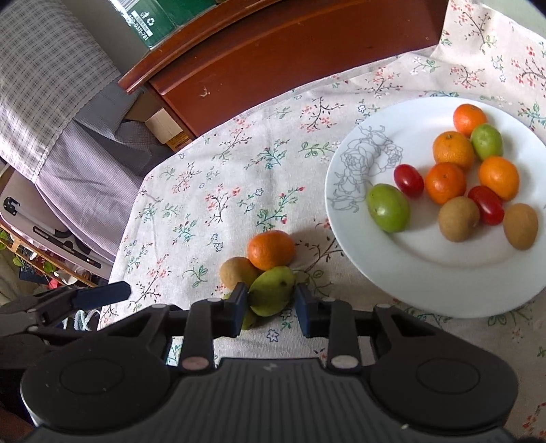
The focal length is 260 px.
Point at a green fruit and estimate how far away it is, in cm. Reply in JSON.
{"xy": [271, 290], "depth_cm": 14.1}
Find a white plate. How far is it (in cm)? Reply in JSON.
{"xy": [426, 272], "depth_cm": 12.8}
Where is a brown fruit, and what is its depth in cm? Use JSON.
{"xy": [236, 272], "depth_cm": 18.1}
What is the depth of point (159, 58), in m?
0.247
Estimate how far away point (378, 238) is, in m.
0.156
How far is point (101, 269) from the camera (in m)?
0.738
